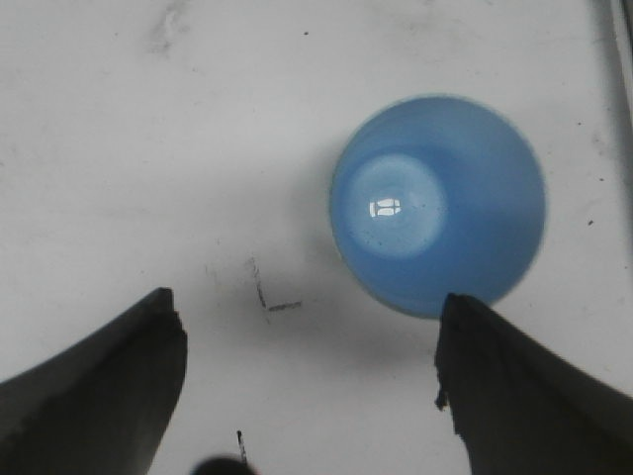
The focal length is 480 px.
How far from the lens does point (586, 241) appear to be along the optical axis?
0.248m

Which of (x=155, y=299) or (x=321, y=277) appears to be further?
(x=321, y=277)

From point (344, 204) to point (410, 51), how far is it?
8.5cm

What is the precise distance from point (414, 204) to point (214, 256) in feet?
0.342

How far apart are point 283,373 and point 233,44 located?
167 millimetres

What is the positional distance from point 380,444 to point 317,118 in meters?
0.166

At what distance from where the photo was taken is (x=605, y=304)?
24.8 centimetres

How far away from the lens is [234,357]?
24.1 centimetres

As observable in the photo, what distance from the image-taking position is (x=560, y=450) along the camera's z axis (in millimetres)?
72

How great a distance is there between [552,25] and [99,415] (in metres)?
0.265

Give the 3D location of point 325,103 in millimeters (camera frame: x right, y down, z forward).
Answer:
(4, -57, 246)

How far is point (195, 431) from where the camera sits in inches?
9.44

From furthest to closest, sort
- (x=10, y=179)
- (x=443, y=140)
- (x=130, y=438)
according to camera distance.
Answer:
(x=10, y=179)
(x=443, y=140)
(x=130, y=438)

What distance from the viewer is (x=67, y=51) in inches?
9.56

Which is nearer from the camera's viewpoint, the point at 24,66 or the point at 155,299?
the point at 155,299

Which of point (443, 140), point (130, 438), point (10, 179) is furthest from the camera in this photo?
point (10, 179)

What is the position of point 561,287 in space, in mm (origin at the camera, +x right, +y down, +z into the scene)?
(123, 36, 247)

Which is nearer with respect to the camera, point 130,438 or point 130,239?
point 130,438

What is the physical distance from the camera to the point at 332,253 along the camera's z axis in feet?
0.800

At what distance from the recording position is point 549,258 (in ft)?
0.812

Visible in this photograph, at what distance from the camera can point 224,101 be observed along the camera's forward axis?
244 millimetres

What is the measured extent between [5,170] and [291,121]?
142 mm

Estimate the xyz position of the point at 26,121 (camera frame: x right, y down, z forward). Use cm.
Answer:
(-14.3, -4.6, 24.1)
